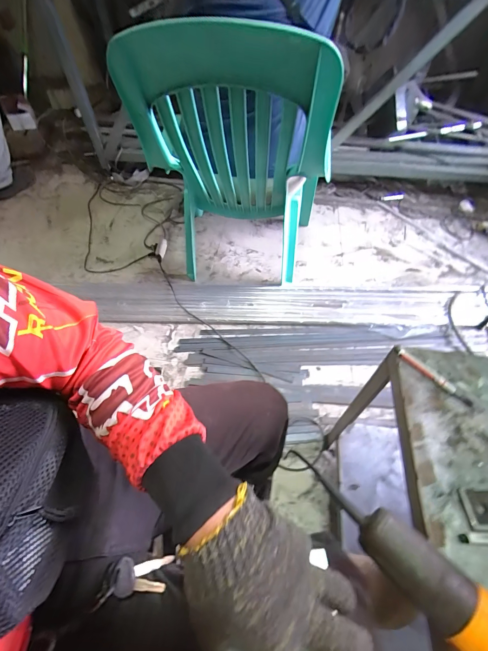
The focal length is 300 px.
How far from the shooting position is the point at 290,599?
0.744ft

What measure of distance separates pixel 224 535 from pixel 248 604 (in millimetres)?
49

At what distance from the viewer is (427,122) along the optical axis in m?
1.839

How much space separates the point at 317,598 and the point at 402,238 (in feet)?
5.234

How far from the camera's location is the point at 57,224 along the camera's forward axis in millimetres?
1565

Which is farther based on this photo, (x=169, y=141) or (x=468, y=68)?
(x=468, y=68)

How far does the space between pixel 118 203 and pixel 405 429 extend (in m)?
1.712

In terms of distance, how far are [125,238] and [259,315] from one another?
858 millimetres

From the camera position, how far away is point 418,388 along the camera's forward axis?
0.474 metres

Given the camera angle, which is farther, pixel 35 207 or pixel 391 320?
pixel 35 207

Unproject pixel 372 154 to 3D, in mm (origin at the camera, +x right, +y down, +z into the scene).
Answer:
(663, -886, 1564)

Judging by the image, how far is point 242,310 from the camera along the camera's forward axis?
4.061ft

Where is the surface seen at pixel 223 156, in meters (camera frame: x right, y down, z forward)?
(-0.060, -0.506, 0.903)

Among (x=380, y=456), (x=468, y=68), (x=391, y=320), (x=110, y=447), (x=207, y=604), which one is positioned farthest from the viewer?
(x=468, y=68)

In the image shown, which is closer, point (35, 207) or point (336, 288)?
point (336, 288)

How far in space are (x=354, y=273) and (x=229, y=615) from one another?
4.369ft

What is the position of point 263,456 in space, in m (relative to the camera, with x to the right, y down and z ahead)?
(0.033, 0.226, 0.521)

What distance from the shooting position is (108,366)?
297mm

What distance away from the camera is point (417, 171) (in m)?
1.548

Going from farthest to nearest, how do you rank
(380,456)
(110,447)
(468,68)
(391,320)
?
(468,68)
(391,320)
(380,456)
(110,447)

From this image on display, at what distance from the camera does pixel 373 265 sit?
1394 mm

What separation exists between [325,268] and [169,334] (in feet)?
2.476

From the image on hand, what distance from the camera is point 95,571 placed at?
12.30 inches
